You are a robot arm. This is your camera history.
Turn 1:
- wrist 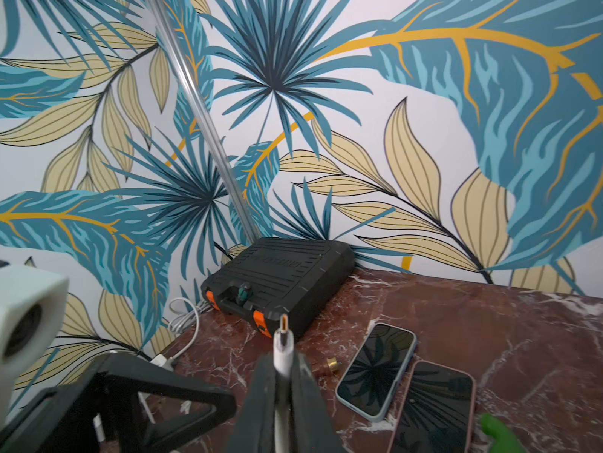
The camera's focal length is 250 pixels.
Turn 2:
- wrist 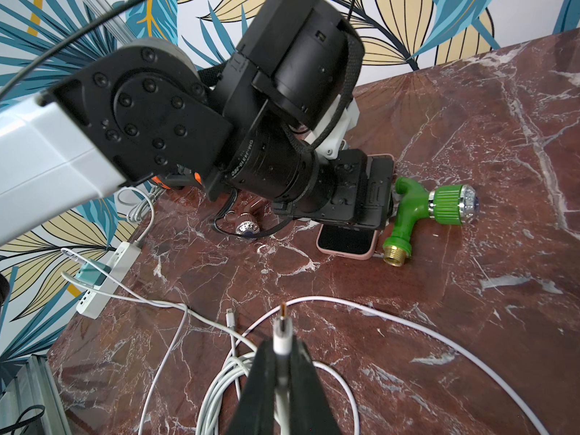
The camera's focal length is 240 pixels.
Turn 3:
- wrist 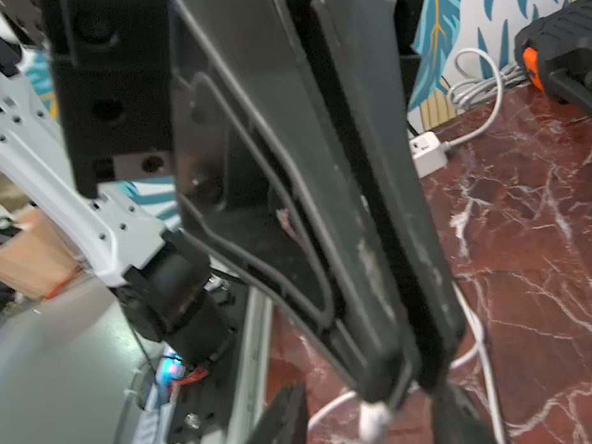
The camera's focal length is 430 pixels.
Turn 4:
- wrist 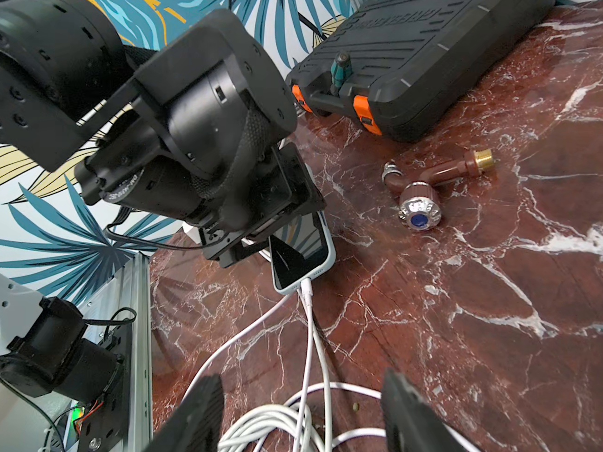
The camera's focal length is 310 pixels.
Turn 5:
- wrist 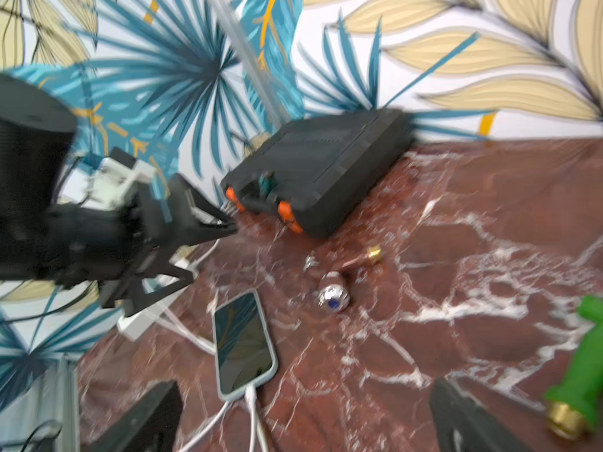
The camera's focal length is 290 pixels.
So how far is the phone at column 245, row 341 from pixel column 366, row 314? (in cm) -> 17.2 cm
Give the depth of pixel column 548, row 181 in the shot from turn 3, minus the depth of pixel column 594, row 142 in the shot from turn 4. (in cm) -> 18.1 cm
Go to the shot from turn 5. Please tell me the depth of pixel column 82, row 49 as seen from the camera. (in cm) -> 56.3 cm
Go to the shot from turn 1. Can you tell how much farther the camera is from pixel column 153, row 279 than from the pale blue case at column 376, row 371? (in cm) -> 27.7 cm
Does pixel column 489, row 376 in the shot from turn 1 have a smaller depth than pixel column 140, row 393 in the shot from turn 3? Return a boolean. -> true
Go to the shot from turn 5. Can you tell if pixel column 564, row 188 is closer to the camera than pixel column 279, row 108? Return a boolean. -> true
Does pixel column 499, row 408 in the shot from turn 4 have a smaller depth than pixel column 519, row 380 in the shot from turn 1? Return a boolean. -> true
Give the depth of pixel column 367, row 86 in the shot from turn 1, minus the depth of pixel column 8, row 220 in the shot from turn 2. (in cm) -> 34.9 cm
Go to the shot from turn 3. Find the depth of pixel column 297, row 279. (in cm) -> 8.9 cm
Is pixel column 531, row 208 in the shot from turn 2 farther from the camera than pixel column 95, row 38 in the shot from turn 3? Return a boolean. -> true
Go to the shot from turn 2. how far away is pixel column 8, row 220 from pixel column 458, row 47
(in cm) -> 57.7 cm
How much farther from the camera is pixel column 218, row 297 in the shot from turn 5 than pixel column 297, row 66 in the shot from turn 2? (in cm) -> 36.2 cm
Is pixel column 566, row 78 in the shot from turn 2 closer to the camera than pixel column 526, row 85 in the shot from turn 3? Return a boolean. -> true
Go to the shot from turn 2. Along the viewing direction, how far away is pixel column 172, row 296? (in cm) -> 42.5 cm
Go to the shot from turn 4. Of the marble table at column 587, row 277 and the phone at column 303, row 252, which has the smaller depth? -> the marble table
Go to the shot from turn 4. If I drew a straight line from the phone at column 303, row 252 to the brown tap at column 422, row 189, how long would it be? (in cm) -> 12.6 cm
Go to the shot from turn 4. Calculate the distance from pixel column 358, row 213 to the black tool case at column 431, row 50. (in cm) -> 20.0 cm
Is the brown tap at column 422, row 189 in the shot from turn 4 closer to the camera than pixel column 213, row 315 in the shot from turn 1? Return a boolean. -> true
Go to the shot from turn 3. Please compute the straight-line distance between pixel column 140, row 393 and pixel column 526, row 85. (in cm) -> 65.3 cm
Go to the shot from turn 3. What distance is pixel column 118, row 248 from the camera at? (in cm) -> 43.9 cm
